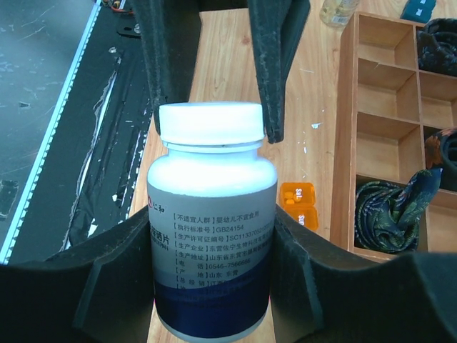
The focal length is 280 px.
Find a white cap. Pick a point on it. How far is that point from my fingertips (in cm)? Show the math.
Where the fingertips would meet: at (214, 206), depth ≈ 14.9 cm
White cap: at (188, 123), depth ≈ 8.9 cm
Forward = object depth − fingertip depth = 8.9 − 14.9 = -6.0 cm
Right of the fingertips ≈ -0.6 cm
Down from the fingertips ≈ -3.4 cm
Total distance = √(forward² + right² + down²) = √((-6.0)² + (-0.6)² + (-3.4)²) = 6.9 cm
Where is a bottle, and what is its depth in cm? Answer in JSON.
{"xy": [211, 189], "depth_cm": 8.8}
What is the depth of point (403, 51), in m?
0.413
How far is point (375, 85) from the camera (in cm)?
40.8
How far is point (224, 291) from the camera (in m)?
0.095
